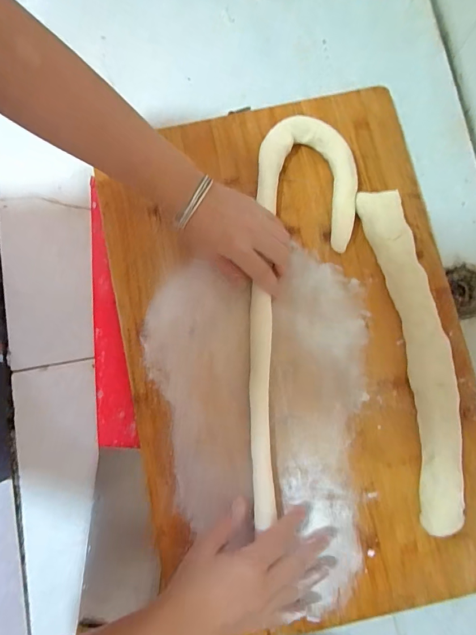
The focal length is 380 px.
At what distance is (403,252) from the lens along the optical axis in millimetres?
399

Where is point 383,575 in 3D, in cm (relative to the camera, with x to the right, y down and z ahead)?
(14.7, 26.1, 38.6)

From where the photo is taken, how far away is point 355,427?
409 millimetres

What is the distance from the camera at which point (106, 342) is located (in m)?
0.446

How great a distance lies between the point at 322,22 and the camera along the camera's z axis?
499mm

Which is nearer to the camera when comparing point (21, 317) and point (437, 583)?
point (437, 583)

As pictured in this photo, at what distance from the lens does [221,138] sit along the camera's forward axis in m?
0.456

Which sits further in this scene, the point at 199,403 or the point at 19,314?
the point at 19,314

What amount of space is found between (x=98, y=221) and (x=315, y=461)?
372 millimetres

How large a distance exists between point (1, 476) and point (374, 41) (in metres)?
0.823

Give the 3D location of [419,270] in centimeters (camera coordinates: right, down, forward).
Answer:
(18.8, -4.9, 39.5)

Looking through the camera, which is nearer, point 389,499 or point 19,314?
point 389,499

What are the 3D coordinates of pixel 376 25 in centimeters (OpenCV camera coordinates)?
(17.9, -37.8, 49.3)

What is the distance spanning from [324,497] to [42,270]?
421mm

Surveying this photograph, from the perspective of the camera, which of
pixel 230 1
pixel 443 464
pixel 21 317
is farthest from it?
pixel 230 1

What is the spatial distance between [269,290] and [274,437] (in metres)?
0.160

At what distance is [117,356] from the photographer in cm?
44.3

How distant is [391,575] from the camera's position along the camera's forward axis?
385 millimetres

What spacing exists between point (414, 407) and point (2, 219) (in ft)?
1.772

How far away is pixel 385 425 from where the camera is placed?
406 mm

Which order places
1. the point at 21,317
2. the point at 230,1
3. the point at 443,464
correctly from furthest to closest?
the point at 230,1 → the point at 21,317 → the point at 443,464

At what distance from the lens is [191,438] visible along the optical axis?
406mm

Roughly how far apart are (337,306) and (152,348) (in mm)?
211
